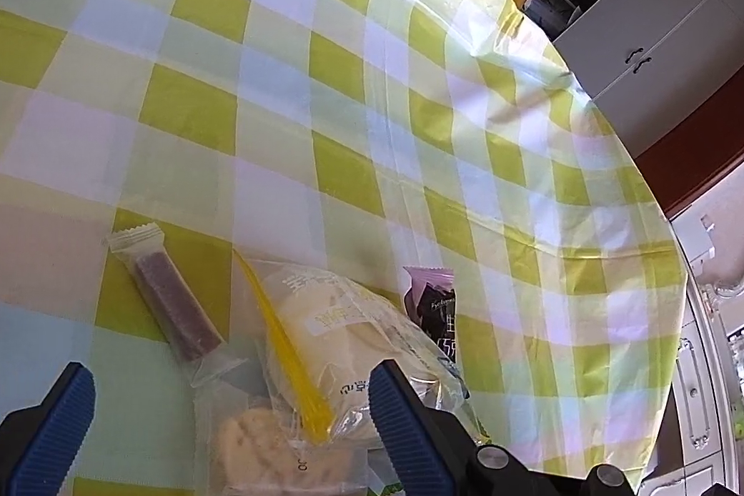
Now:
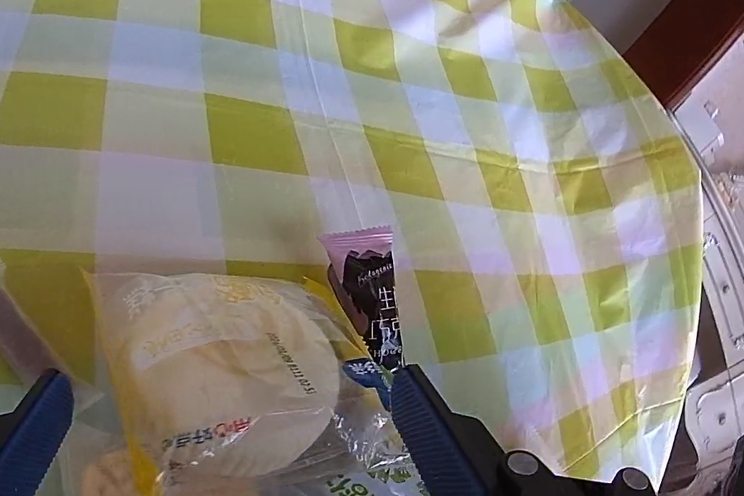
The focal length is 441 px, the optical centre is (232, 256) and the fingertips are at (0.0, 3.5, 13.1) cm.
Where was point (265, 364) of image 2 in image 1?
[393, 348]
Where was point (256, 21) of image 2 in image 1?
[351, 77]
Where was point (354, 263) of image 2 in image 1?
[430, 291]
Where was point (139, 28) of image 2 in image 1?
[261, 56]
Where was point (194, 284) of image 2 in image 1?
[337, 278]
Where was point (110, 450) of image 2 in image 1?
[251, 407]
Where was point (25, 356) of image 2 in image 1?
[184, 316]
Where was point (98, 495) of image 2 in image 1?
[237, 445]
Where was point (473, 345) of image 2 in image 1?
[489, 382]
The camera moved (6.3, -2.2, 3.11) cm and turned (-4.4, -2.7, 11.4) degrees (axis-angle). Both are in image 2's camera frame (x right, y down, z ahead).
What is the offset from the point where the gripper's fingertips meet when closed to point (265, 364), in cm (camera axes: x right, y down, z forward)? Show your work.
In image 1: (393, 348)
Lens distortion: too large to triangulate
Depth by eye ≈ 11.9 cm
Right of the camera = (x - centre x) × depth / focal length = (265 - 232) × 11.9 / 441 = 0.9 cm
Down from the camera = (y - centre y) × depth / focal length = (364 - 256) × 11.9 / 441 = 2.9 cm
From the fingertips = (right, down, depth) - fingertips = (0.9, 2.9, 11.9) - (0.0, 3.5, 13.1) = (0.9, -0.6, -1.2) cm
Between the fingers? yes
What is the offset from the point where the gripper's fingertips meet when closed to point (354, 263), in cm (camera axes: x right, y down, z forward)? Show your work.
In image 1: (430, 291)
Lens distortion: too large to triangulate
Depth by eye ≈ 17.8 cm
Right of the camera = (x - centre x) × depth / focal length = (354 - 232) × 17.8 / 441 = 4.9 cm
Down from the camera = (y - centre y) × depth / focal length = (263 - 256) × 17.8 / 441 = 0.3 cm
From the fingertips = (right, down, depth) - fingertips = (4.9, 0.3, 17.8) - (0.0, 3.5, 13.1) = (4.9, -3.2, 4.7) cm
Between the fingers? no
